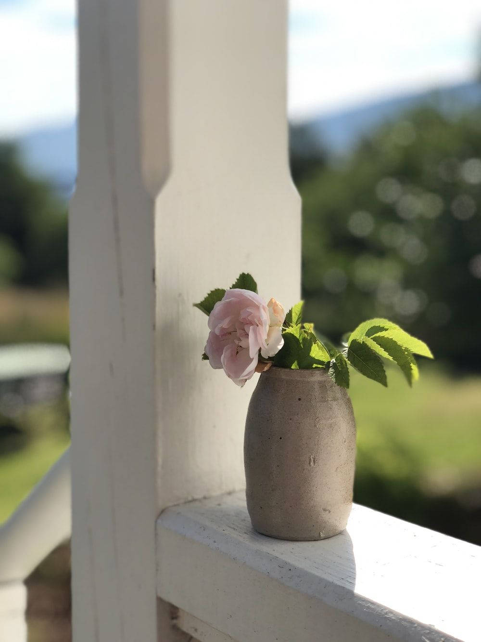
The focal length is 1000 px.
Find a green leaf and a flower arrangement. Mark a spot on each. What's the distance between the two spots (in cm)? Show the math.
Green leaf: at (391, 333), depth ≈ 70.5 cm
Flower arrangement: at (296, 340), depth ≈ 71.2 cm
Difference in the image plane ≈ 6.7 cm
Depth difference = 71.2 − 70.5 = 0.7 cm
Total distance = √(difference in the image plane² + depth difference²) = √(6.7² + 0.7²) = 6.7 cm
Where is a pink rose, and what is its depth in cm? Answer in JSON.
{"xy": [244, 333], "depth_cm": 69.5}
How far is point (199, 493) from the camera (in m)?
0.788
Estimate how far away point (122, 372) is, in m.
0.786
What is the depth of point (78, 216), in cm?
82.5
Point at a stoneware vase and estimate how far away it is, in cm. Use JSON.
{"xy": [299, 454], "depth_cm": 70.0}
